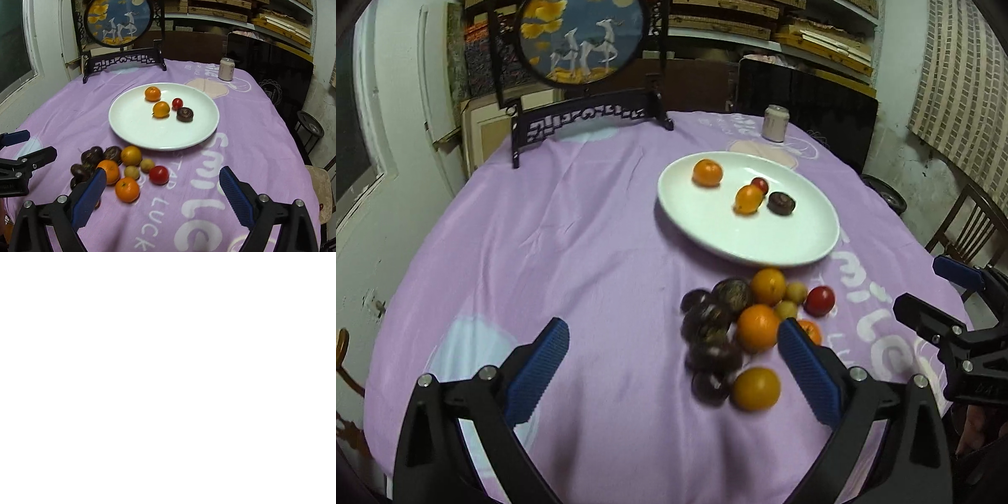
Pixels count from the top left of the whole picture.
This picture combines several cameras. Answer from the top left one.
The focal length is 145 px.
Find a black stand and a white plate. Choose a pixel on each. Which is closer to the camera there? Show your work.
Black stand: at (119, 16), depth: about 46.7 cm
White plate: at (131, 125), depth: about 32.7 cm
Comparison: 32.7 < 46.7
Closer: white plate
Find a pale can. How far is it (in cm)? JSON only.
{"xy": [226, 69], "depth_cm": 51.7}
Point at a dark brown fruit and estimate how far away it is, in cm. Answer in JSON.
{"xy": [185, 114], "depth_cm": 32.6}
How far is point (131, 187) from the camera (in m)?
0.195
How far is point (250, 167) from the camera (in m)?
0.236
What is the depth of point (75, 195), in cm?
6.8
